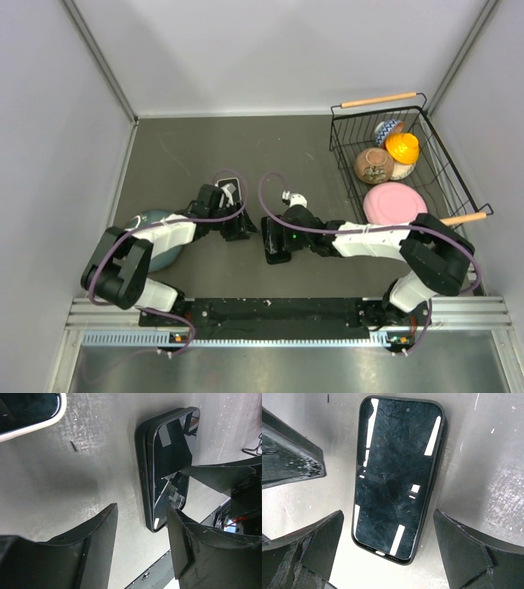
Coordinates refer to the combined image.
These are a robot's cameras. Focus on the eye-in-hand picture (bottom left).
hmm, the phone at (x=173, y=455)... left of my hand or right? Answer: To center on the phone at (x=173, y=455), the arm must translate right.
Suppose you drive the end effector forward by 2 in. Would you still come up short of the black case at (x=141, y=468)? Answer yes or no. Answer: No.
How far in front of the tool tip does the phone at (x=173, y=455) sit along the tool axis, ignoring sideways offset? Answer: The forward offset of the phone at (x=173, y=455) from the gripper's fingertips along the gripper's pointing direction is 5.5 cm.
